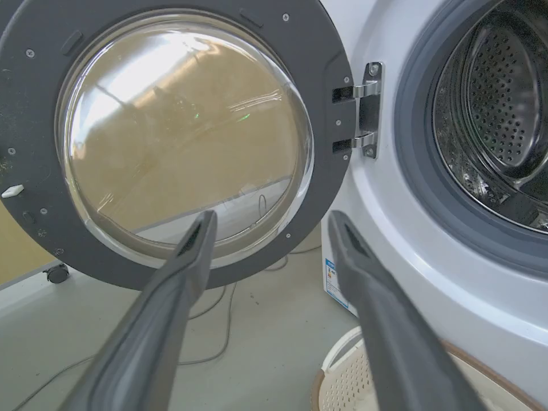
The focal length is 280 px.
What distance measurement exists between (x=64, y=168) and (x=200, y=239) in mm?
299

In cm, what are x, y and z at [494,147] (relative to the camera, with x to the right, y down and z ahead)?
(50.4, -13.3, 63.4)

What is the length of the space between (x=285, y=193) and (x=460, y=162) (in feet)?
1.575

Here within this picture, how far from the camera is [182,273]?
0.270ft

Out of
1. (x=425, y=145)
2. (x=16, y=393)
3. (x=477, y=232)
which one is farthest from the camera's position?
(x=16, y=393)

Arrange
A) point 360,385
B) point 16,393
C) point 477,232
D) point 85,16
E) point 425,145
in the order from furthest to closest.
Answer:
point 16,393, point 360,385, point 425,145, point 477,232, point 85,16

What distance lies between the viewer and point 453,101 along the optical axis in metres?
0.647

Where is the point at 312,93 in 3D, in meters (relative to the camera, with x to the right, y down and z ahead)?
(0.050, -0.146, 0.365)

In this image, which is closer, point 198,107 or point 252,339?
point 198,107

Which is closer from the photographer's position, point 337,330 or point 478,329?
point 478,329

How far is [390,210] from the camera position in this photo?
46.4cm

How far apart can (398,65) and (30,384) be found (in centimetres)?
94.8

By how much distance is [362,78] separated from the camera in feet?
1.351

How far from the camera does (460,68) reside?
62.8 centimetres

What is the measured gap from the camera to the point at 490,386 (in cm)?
38.0

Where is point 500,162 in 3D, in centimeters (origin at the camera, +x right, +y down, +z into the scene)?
(51.7, -9.7, 63.2)

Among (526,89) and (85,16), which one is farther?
(526,89)

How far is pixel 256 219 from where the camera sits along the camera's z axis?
0.386 meters

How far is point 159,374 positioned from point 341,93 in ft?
1.310

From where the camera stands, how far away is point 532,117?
1.825ft

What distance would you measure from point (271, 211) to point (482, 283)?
30.5 centimetres

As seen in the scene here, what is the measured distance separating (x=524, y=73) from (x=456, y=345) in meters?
0.542

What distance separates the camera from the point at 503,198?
2.010 feet
